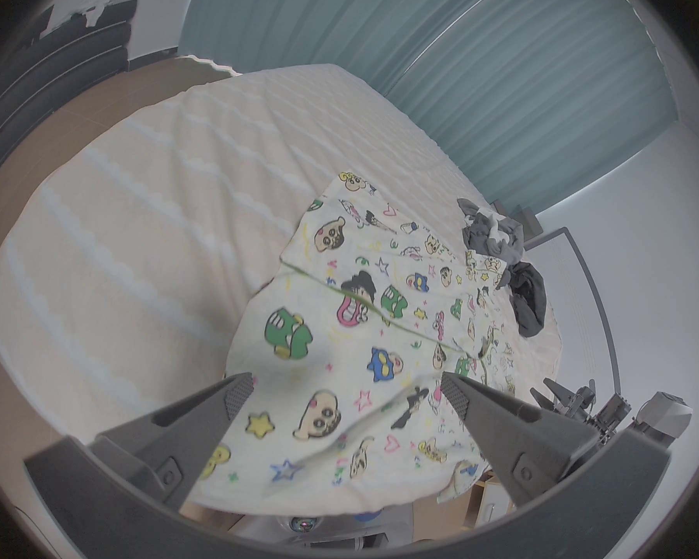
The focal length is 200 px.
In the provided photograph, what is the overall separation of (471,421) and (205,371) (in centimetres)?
17.5

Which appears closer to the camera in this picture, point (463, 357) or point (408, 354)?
point (408, 354)

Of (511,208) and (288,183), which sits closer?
(288,183)

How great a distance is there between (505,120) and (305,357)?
171.7 cm

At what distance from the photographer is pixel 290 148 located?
0.275 m

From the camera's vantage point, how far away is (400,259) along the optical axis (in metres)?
0.311

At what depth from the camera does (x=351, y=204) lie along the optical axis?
29.1 centimetres

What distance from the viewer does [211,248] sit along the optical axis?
16.5cm

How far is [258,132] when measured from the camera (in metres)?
0.255

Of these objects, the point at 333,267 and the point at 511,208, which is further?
the point at 511,208

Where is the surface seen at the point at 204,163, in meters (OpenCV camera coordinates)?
(-0.174, -0.138, 0.186)

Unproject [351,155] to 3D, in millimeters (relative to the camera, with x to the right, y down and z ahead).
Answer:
(4, -253, 370)

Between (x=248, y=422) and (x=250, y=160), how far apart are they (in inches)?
11.67

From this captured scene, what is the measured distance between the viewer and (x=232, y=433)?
0.394ft

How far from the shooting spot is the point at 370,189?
0.342m

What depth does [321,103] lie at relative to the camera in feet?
1.344

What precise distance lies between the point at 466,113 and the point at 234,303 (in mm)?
1598

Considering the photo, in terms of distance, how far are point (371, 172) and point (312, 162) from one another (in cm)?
14.5

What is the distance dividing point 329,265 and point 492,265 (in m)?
0.504

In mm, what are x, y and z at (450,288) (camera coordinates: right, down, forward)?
(202, 18, 378)

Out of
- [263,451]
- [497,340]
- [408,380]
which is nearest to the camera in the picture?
[263,451]

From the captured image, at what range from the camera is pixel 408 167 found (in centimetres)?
51.9

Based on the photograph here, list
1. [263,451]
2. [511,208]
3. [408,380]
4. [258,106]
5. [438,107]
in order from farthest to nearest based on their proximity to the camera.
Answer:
1. [511,208]
2. [438,107]
3. [258,106]
4. [408,380]
5. [263,451]
